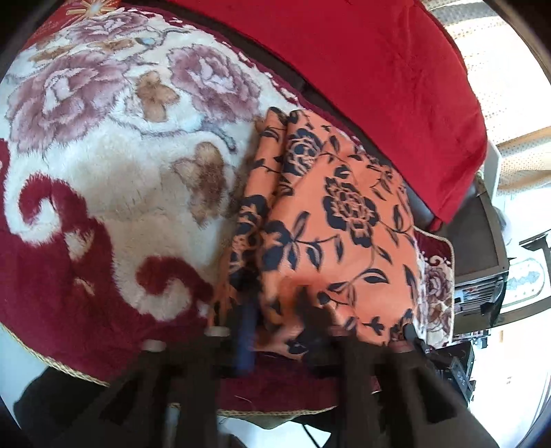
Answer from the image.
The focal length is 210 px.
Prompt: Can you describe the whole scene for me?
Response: A folded orange cloth with a dark floral print lies on a plush maroon and cream floral blanket. A plain red fabric item sits behind it, with some dark equipment and patterned fabric off to the right. Blurry dark gripper parts show along the bottom edge.

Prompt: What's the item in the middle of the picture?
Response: folded orange cloth with dark floral print

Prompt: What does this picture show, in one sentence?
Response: A wrist camera view of a folded orange floral cloth lying on a maroon and cream plush blanket, with dark gripper parts in the foreground.

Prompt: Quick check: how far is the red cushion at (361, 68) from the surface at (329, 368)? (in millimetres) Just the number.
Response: 505

